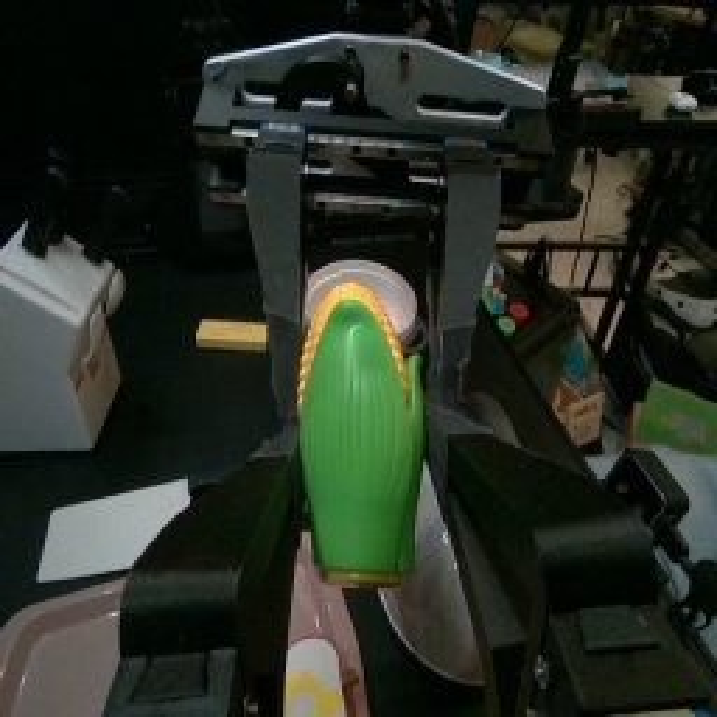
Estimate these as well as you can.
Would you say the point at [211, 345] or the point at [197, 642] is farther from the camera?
The point at [211, 345]
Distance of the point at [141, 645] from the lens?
69 mm
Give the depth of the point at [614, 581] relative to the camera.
73 mm
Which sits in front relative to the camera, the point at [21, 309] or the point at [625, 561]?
The point at [625, 561]
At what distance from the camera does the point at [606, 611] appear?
73 mm
